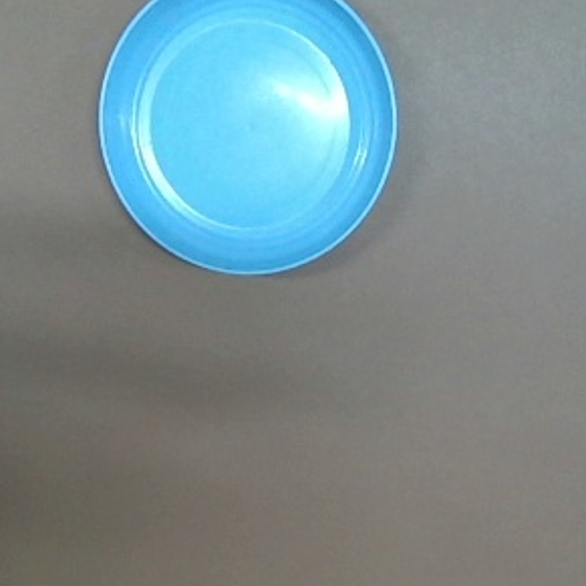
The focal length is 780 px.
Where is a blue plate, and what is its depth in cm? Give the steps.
Pixel: (246, 87)
Edge pixels: (101, 118), (395, 118)
Apparent span = 395 - 101 = 294 px
Actual span ≈ 19.5 cm
Depth = focal length × actual span / apparent span = 780 × 19.5 / 294 = 51.7 cm
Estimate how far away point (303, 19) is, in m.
0.508
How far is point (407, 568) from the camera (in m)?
0.618
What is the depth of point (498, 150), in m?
0.530
